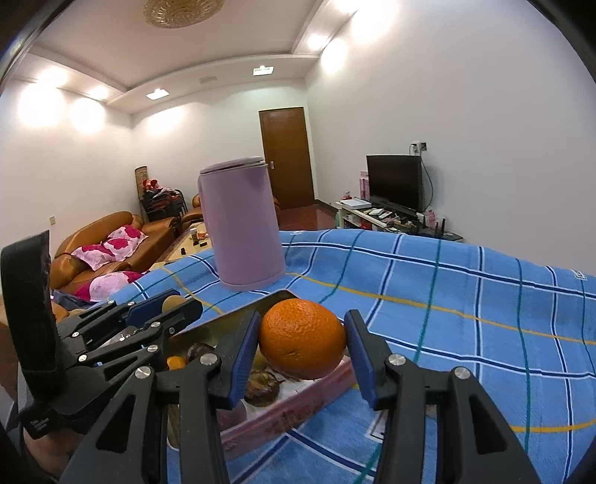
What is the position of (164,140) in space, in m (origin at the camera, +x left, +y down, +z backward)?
(2.619, -2.227, -3.414)

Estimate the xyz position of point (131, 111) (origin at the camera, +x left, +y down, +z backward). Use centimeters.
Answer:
(339.9, -290.1, -293.0)

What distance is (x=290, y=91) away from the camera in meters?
3.64

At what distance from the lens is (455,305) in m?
0.27

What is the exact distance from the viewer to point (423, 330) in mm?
251

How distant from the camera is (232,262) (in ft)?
1.28

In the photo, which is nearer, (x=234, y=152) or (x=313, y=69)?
(x=313, y=69)

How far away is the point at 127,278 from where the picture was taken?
118.4 centimetres

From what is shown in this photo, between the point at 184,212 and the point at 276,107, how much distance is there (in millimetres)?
2645

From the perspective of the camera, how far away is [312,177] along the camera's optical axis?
4.35 m

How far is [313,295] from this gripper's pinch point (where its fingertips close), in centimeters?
23.5

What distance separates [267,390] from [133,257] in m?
2.43

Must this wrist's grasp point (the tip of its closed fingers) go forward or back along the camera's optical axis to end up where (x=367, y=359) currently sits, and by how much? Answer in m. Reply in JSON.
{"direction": "back", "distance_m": 0.051}

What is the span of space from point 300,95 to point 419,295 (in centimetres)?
469.7

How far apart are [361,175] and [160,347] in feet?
8.45

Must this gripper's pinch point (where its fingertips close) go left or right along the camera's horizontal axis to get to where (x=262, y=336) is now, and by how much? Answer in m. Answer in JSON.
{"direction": "left", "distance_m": 0.020}

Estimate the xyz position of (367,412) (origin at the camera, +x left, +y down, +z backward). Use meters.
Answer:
(-0.062, 0.145, -0.170)

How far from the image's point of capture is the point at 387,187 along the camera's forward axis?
189.3 centimetres

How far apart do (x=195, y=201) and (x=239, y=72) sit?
247.5cm

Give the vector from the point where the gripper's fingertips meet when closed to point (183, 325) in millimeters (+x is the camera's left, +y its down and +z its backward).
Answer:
(88, 15, -19)

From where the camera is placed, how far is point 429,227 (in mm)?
1417

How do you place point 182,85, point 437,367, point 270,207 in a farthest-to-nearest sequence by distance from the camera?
point 182,85 → point 270,207 → point 437,367

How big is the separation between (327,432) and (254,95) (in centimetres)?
477.7

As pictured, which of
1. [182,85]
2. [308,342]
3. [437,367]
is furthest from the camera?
[182,85]

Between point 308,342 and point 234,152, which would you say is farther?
point 234,152

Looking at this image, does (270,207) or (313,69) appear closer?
(270,207)

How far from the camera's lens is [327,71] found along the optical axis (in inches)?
100.94
